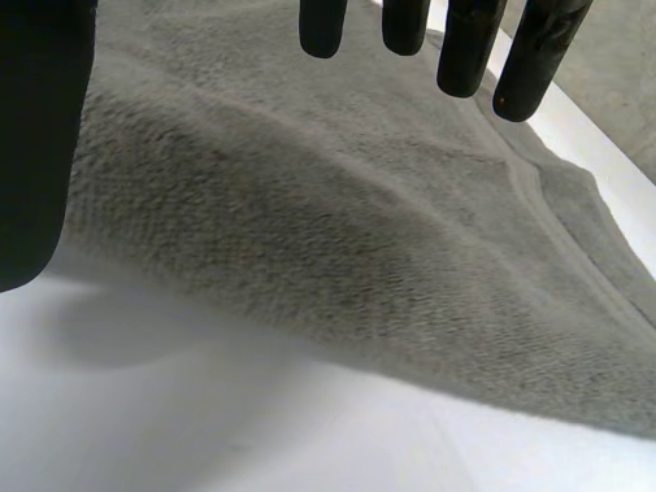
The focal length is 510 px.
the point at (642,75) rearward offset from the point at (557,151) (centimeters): 12.9
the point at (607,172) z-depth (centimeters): 52.8
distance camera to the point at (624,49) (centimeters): 61.9
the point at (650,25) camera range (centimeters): 59.8
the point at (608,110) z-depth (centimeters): 63.7
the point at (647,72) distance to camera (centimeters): 60.4
